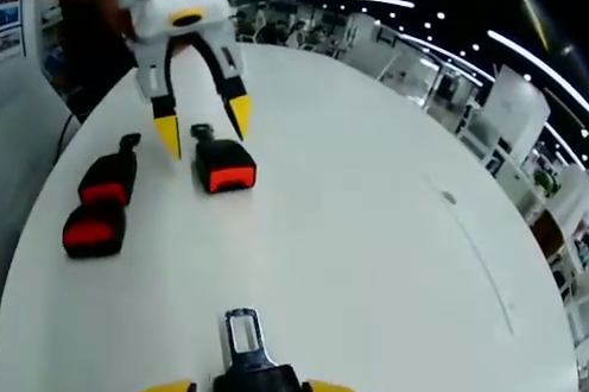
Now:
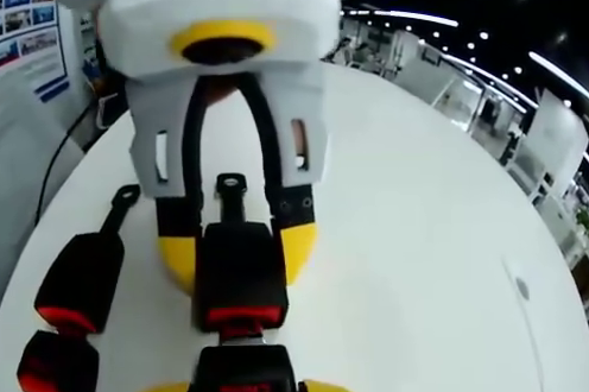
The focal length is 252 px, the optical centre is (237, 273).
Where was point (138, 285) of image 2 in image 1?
[150, 181]
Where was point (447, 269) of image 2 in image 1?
[370, 173]
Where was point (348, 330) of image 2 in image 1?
[294, 195]
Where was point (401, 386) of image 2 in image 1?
[340, 227]
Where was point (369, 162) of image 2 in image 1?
[308, 114]
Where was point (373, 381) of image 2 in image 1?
[317, 221]
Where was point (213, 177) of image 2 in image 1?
[192, 125]
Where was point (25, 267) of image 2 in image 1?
[50, 191]
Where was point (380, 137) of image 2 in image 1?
[319, 100]
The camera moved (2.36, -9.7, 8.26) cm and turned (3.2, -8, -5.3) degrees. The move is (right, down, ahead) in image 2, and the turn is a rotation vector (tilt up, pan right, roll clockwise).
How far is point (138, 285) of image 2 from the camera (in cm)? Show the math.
Same point in image 1: (150, 181)
Lens distortion: too large to triangulate
Depth ≈ 17.0 cm
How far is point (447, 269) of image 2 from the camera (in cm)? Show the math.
Same point in image 1: (370, 173)
Lens distortion: too large to triangulate
Depth ≈ 18.5 cm
